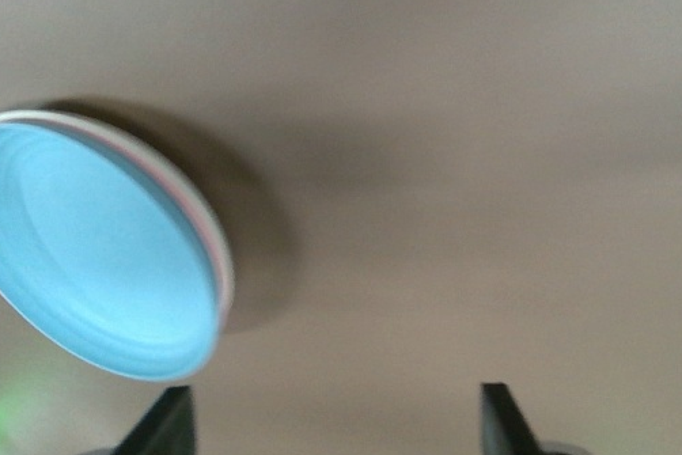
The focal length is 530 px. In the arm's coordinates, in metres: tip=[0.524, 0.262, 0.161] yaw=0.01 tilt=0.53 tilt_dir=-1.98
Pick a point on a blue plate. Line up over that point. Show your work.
Blue plate: pixel (79, 249)
Going straight down, the gripper lands at: (418, 148)
Gap right in the image ≈ -0.232 m
Gap up in the image ≈ -0.089 m
Image right, in the arm's axes = (cos(yaw), sin(yaw)) = (cos(0.01), sin(0.01)) = (1.000, 0.010)
Image up, in the arm's axes = (-sin(yaw), cos(yaw)) = (-0.010, 1.000)
Move = gap right × image right + gap up × image up = -0.232 × (1.000, 0.010) + (-0.089) × (-0.010, 1.000) = (-0.231, -0.091) m
Goal = tip + move = (0.524, 0.262) + (-0.231, -0.091) = (0.293, 0.171) m
Length of the move = √((-0.231)² + (-0.091)²) = 0.248 m
Already lined up (within 0.02 m)? 0.248 ≥ 0.02, so no
